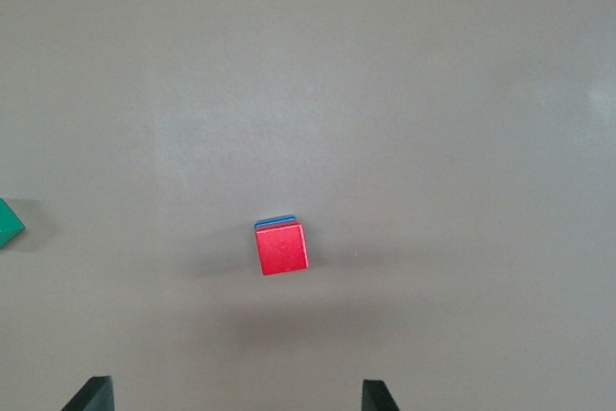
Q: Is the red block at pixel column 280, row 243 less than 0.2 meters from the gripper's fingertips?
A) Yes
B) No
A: B)
